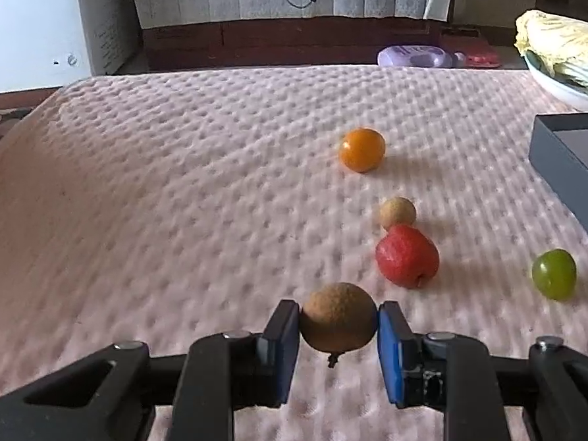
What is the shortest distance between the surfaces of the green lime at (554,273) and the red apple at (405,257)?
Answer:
Around 57 millimeters.
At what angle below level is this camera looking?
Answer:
Around 38 deg.
